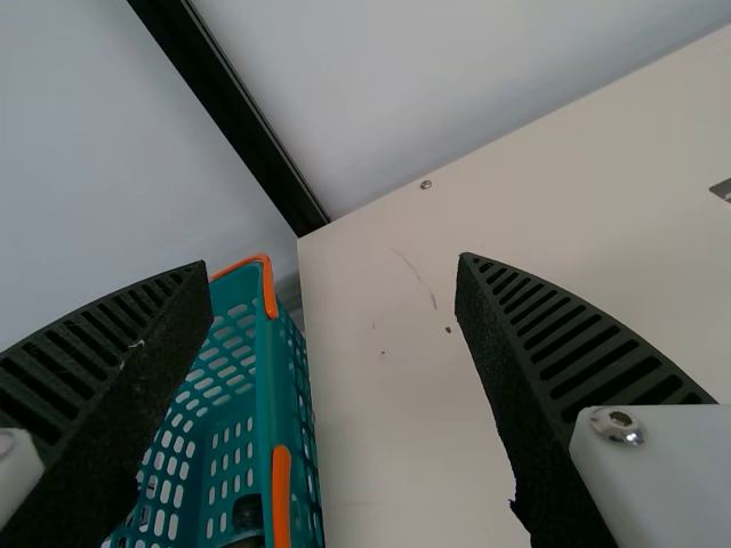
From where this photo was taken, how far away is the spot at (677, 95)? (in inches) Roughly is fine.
17 inches
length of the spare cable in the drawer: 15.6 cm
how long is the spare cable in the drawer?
The spare cable is 15.6 cm long.
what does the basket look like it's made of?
It looks like molded plastic.
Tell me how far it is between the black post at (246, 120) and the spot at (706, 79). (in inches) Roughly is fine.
18 inches
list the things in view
gripper fingers, basket with orange handles, off-white tabletop, black post, pale wall panels
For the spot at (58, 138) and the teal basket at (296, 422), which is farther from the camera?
The spot at (58, 138)
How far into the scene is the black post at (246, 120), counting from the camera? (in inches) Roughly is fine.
18 inches
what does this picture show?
A wrist camera view of two black ribbed gripper fingers over a scuffed off-white surface, with a plastic basket at the lower left and pale panels behind.
